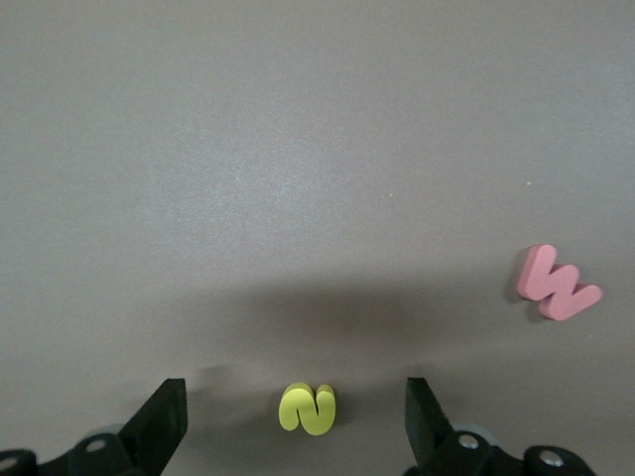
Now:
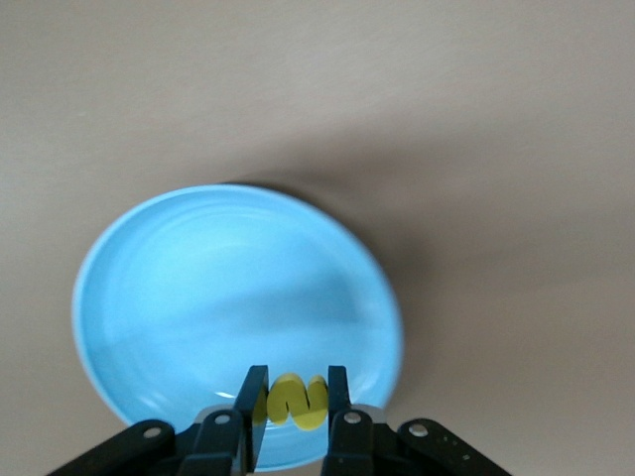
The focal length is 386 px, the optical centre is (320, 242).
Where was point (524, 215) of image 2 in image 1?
[5, 188]
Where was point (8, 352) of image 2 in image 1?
out of view
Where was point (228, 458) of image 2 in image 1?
on the gripper
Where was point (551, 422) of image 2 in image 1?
out of view
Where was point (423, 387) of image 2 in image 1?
out of view
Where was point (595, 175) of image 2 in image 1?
[94, 143]
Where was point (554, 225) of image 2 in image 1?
[46, 206]
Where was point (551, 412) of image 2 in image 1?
out of view
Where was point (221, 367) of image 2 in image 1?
out of view
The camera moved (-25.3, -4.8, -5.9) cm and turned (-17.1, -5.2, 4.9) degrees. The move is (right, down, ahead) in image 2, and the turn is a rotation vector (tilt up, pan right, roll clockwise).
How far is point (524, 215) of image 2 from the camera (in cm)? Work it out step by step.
In image 1: (5, 188)
Lens distortion: small
Without the rotation = (5, 188) rotated by (17.1, 5.2, -4.9) degrees = (30, 97)
Parallax in x = 30 - 524 = -494 px
Pixels from centre = 30 - 320 = -290 px
Depth = (focal length * move right - pixels from centre * move ahead) / parallax = (386 * (-25.3) - (-290) * (-5.9)) / (-494) = (-9765.8 - 1711) / (-494) = -11476.8 / (-494) = 23.2 cm
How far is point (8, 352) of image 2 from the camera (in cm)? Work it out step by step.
In image 1: out of view, so can't triangulate
Depth ≈ 27.3 cm
